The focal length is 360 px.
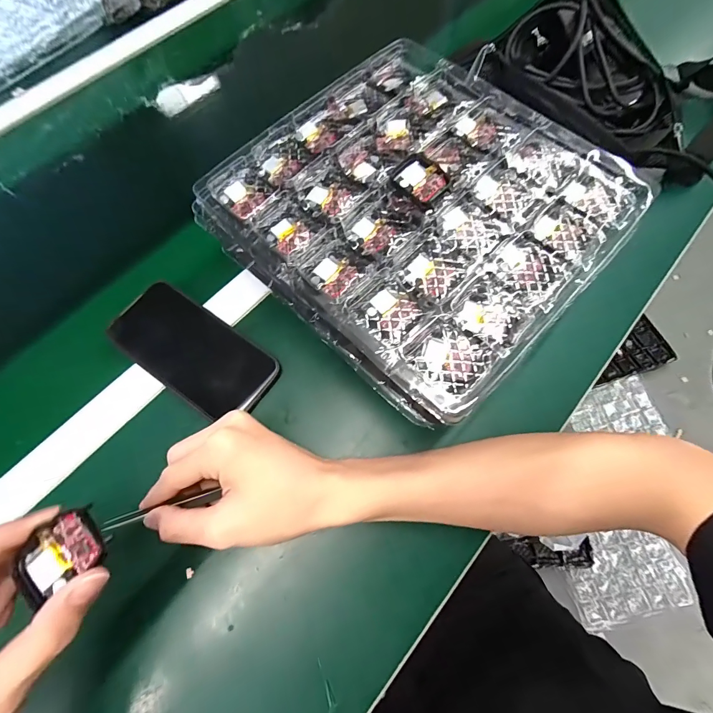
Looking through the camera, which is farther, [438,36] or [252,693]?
[438,36]

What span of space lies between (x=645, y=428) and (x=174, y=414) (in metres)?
1.184

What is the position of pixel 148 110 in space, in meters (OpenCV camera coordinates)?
(-0.354, -0.419, 0.615)

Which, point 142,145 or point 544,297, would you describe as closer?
point 544,297

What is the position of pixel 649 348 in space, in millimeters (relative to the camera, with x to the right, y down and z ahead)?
(875, -23, 1077)

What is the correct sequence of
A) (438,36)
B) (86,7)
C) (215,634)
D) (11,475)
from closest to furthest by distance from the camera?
(215,634), (11,475), (86,7), (438,36)

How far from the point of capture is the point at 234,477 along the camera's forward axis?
237 mm

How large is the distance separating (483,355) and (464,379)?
0.072 feet

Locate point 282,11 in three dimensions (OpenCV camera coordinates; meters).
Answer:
(-0.148, -0.685, 0.716)

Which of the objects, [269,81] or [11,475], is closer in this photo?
[11,475]

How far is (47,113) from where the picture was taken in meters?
0.520

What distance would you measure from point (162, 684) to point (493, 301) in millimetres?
380

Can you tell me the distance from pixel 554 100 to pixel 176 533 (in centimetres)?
50.7

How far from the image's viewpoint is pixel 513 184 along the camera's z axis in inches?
11.99

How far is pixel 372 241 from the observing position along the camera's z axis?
0.293 m

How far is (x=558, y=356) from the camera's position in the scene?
1.164ft

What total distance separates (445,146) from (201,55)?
60.8cm

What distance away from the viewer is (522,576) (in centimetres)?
47.2

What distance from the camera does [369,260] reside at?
0.279 m

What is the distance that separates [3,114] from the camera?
0.490m

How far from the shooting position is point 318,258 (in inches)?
11.31

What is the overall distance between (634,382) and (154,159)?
1.289 metres

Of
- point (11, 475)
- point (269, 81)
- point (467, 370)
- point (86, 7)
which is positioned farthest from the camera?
point (269, 81)
